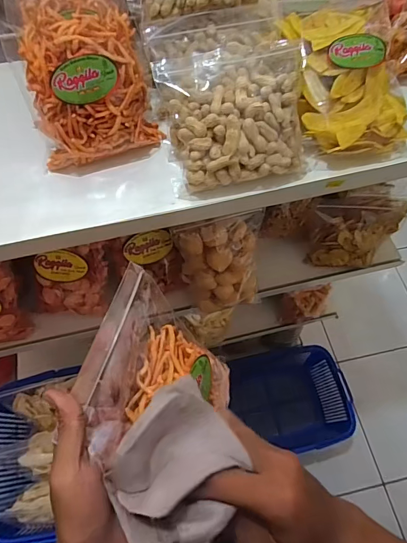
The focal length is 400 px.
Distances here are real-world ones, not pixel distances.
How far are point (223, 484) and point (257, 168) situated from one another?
302 mm

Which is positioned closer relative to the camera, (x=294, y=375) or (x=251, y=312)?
(x=251, y=312)

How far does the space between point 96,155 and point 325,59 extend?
28.9 cm

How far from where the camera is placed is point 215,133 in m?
0.412

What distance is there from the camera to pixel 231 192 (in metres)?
0.452

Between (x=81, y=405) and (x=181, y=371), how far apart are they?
0.107 metres

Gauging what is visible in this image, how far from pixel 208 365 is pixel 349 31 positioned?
0.418m

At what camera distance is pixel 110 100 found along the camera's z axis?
16.13 inches

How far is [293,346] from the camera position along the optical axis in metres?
1.562

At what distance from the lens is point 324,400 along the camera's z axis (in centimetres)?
155.4

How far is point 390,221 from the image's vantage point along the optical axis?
75.0 centimetres

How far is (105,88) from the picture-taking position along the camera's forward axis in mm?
394

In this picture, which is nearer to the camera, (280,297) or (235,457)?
(235,457)

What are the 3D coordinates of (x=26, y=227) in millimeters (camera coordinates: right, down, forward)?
(-199, -50, 432)

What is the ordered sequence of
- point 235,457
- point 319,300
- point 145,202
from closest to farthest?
1. point 235,457
2. point 145,202
3. point 319,300

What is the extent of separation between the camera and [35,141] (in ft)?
1.543

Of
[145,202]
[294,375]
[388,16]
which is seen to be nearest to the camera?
[145,202]

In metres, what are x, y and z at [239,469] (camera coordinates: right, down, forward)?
(0.025, 0.137, 0.293)

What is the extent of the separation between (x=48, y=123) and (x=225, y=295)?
390mm

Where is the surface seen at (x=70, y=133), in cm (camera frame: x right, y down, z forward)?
(-14.7, -15.3, 41.9)

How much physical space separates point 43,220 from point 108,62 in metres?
0.185

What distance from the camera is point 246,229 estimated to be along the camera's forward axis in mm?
614
